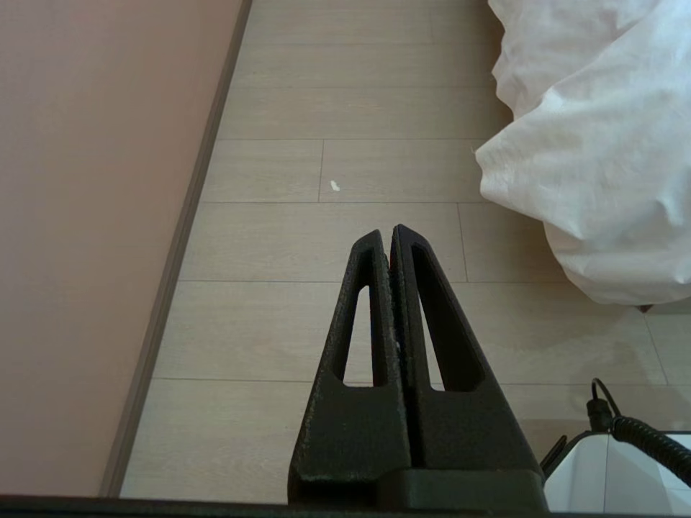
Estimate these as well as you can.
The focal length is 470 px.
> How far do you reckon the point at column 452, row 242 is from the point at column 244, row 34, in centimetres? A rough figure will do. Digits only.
92
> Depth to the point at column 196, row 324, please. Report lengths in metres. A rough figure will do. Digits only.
0.85
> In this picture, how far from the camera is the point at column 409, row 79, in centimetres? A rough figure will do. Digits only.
124
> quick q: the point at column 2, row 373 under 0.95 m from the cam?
yes
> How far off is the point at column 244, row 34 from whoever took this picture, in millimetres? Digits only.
1378
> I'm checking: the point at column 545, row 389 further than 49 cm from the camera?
yes
